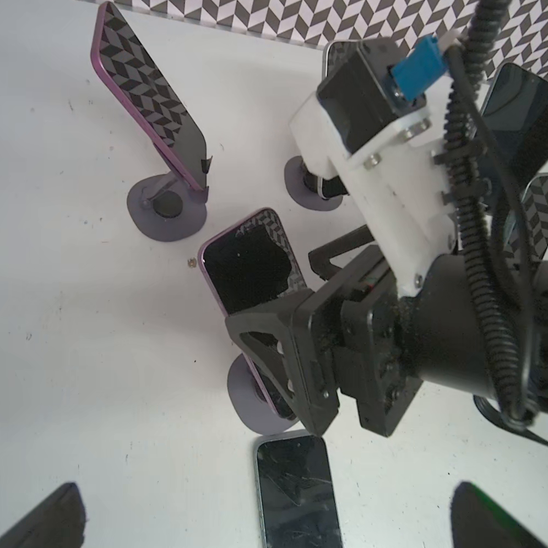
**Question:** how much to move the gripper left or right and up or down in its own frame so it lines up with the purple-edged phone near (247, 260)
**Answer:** left by 0.003 meters, down by 0.023 meters

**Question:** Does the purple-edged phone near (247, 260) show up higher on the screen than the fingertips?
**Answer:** yes

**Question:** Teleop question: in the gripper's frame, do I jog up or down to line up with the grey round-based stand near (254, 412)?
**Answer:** down

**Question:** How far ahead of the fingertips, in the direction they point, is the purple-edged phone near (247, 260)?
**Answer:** 0.191 meters

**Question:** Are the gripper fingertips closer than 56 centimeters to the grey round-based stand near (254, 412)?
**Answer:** yes

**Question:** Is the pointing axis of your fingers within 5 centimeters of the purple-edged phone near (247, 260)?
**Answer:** yes

